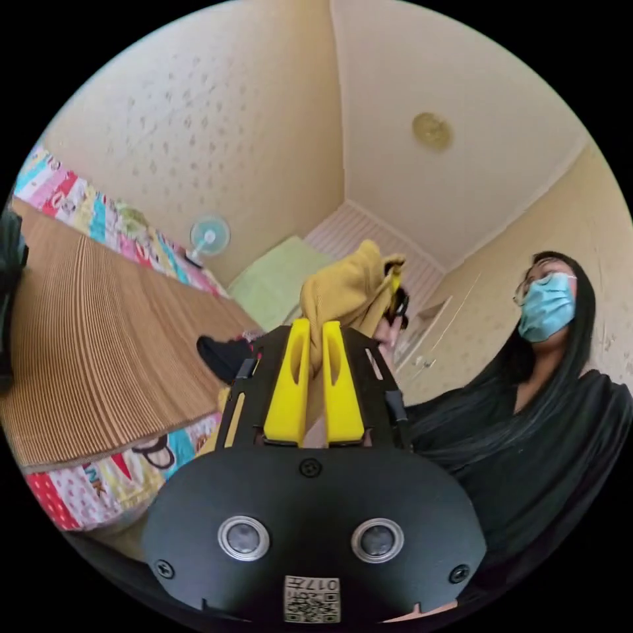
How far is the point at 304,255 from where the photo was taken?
2447 mm

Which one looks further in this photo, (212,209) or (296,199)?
(296,199)

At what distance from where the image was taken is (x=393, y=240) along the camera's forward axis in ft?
9.16

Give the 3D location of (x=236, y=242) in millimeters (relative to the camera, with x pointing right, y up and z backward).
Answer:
(-948, 909, -1896)

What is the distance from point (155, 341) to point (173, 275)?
650 millimetres

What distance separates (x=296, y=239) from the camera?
251.1 cm

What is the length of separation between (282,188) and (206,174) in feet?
3.07

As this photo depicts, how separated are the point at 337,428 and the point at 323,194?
9.653 ft

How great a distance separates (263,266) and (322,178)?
1.45m

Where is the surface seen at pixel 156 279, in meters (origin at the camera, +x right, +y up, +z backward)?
(-0.784, 0.202, -0.677)

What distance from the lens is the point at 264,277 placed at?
2.34m

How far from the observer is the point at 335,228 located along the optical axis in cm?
282.8

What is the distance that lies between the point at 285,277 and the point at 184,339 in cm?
188.1

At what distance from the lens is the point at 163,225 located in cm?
107.1

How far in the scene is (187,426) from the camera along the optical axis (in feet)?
1.05

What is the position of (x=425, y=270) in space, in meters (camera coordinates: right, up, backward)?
(1.773, 0.848, -2.730)

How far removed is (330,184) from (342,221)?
2.289ft

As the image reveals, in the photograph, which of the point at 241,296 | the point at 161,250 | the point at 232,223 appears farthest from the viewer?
the point at 241,296

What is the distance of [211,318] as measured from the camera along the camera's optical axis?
0.90 meters

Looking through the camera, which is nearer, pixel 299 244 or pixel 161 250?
pixel 161 250

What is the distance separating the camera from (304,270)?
238.7cm

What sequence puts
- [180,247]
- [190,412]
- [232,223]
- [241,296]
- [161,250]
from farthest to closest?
[241,296]
[232,223]
[180,247]
[161,250]
[190,412]

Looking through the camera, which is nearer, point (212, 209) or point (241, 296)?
point (212, 209)
